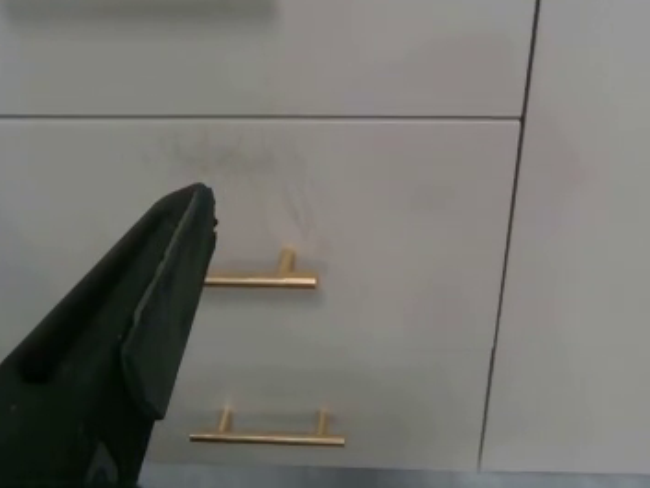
Between the spot at (595, 94) and the spot at (229, 348), the lens is nearest to the spot at (595, 94).
The estimated distance from the spot at (111, 168) to the spot at (429, 135) is 21 cm.
The picture puts the spot at (140, 24) at a depth of 33 cm.
The straight-line distance between the spot at (475, 448) and the spot at (140, 24) is 53 cm.
Between the spot at (475, 448) and the spot at (111, 168), the greater distance from the camera belongs to the spot at (475, 448).
In this image, the depth of the spot at (463, 194) is roughly 40 cm.
